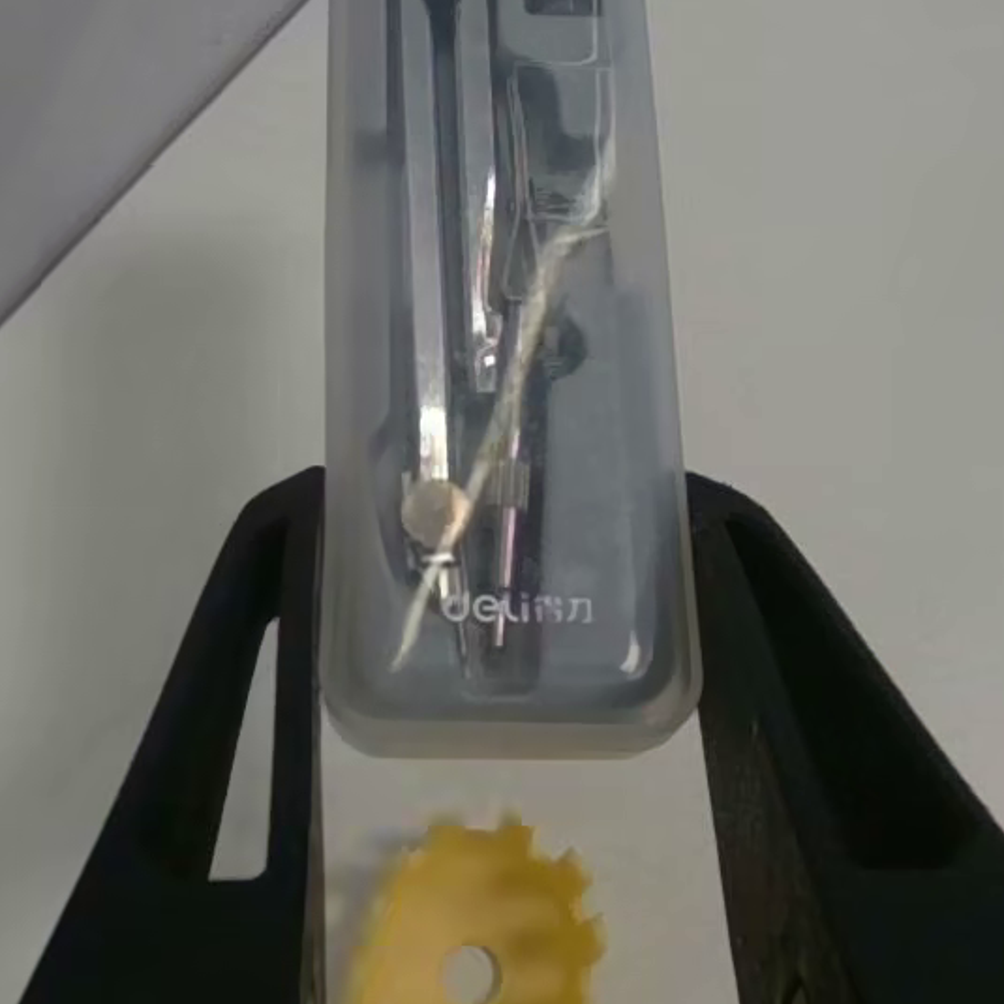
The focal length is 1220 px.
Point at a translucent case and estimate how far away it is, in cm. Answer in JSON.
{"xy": [505, 640], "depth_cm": 10.7}
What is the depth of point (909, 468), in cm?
23.8
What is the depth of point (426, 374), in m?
0.114
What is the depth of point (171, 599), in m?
0.235
